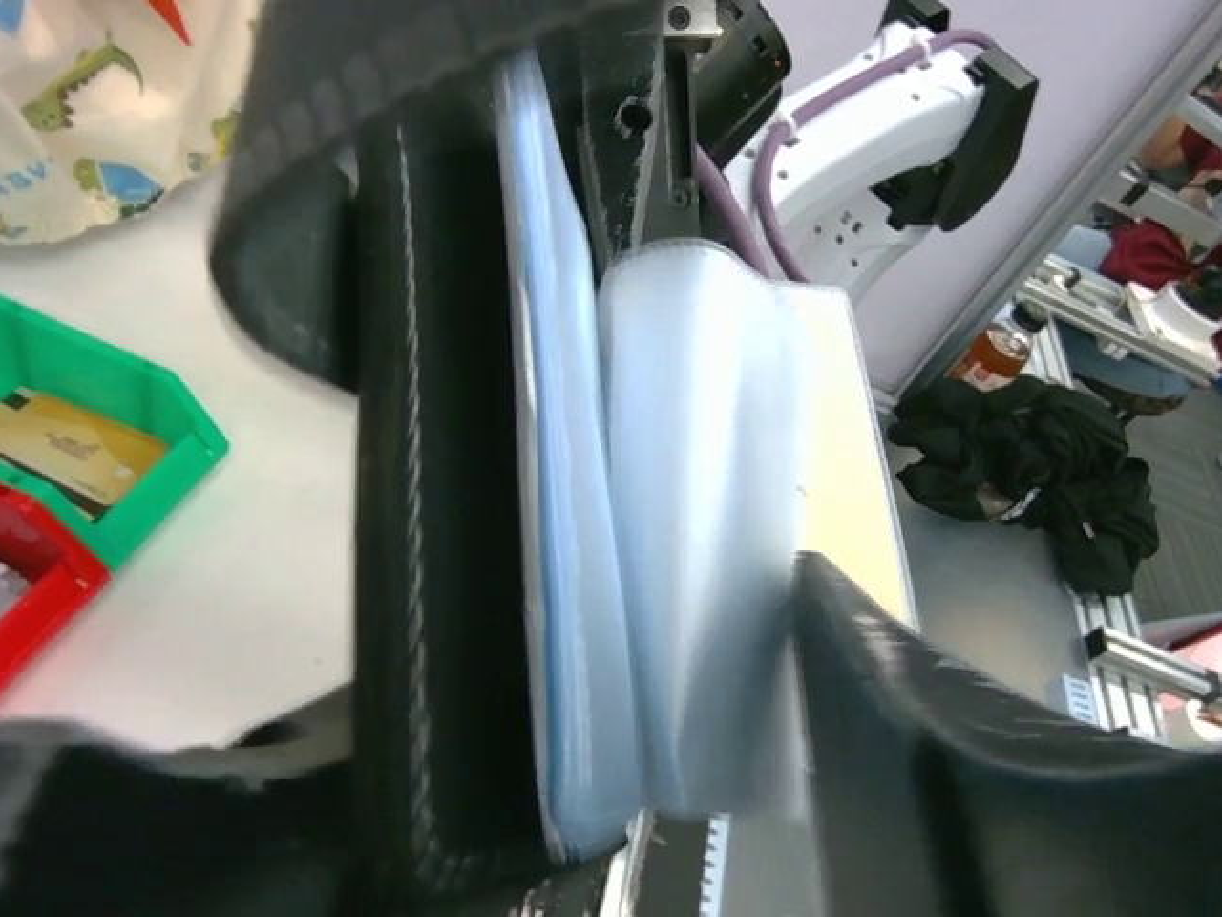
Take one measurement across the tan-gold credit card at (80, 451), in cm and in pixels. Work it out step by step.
True span ≈ 10.9 cm
Edges: (1, 402), (132, 484)
Span in the image = √((132 - 1)² + (484 - 402)²) = 155 px
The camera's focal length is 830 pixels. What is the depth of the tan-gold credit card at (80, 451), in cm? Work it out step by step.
Depth = focal length · true span / span in the image = 830 · 10.9 / 155 = 58.4 cm
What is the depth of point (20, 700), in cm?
46.0
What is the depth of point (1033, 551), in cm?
91.8
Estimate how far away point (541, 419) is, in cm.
10.3
